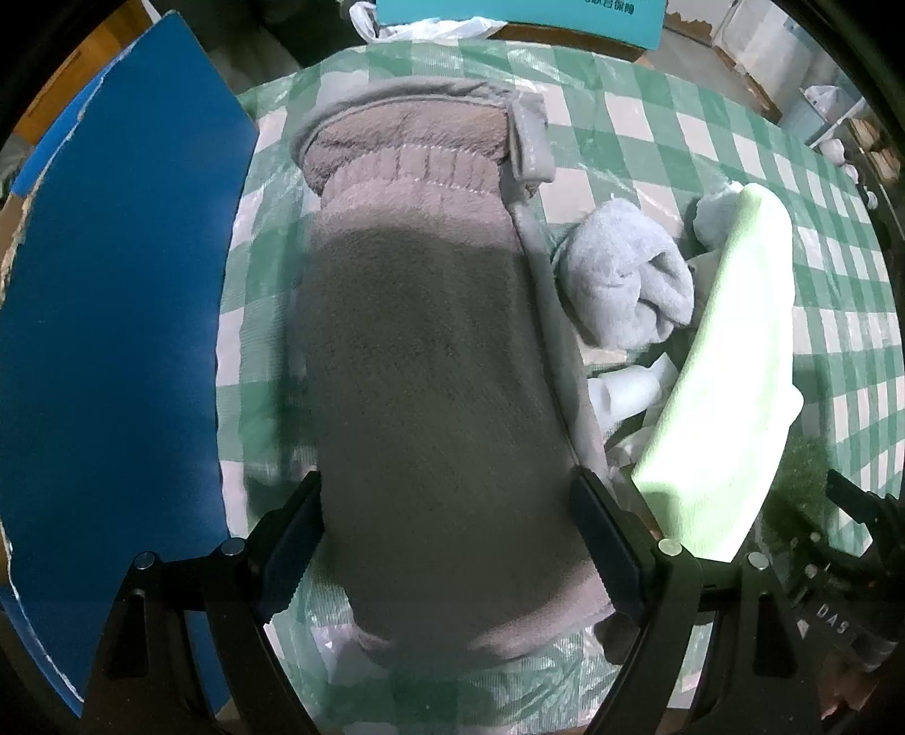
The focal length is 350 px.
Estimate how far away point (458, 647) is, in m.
0.10
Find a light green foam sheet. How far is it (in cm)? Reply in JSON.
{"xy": [730, 396], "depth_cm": 9.7}
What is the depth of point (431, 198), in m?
0.09
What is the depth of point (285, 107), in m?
0.14
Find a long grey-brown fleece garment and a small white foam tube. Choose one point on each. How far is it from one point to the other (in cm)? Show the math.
Long grey-brown fleece garment: pixel (430, 362), depth ≈ 9.2 cm
Small white foam tube: pixel (623, 390), depth ≈ 12.2 cm
Difference across the image ≈ 7.2 cm
Depth difference = 12.2 - 9.2 = 3.0 cm
Total distance = √(difference across the image² + depth difference²) = √(7.2² + 3.0²) = 7.8 cm
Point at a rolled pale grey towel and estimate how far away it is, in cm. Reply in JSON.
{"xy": [628, 283], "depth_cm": 10.2}
